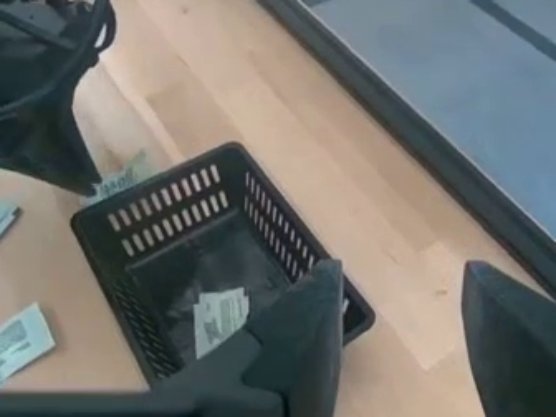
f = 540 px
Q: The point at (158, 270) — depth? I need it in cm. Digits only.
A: 36.4
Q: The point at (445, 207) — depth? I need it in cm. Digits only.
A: 37.9
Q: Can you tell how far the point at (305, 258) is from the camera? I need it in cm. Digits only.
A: 32.3
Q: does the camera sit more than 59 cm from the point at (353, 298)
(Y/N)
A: N.
